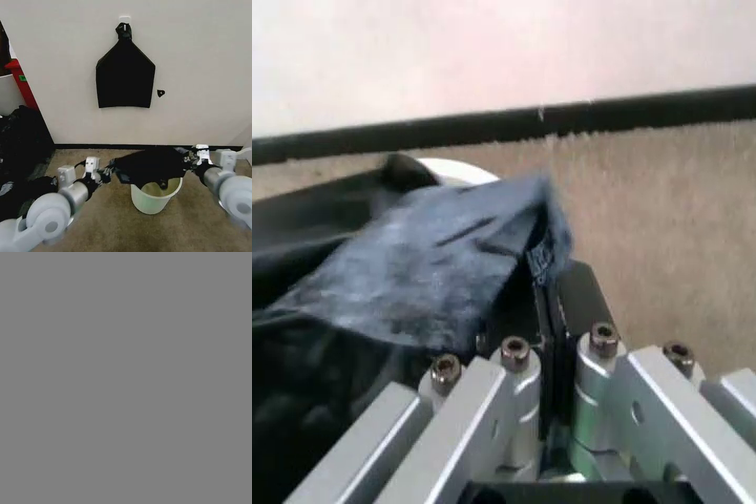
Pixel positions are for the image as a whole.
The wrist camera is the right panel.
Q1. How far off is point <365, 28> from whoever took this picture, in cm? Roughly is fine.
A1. 47

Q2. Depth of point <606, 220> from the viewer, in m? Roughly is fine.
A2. 0.54

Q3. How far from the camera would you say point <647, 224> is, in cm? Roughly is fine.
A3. 52

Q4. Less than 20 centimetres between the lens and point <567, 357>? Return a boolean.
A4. True

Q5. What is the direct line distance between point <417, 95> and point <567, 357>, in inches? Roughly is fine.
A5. 21

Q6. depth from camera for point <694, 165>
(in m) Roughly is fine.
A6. 0.54

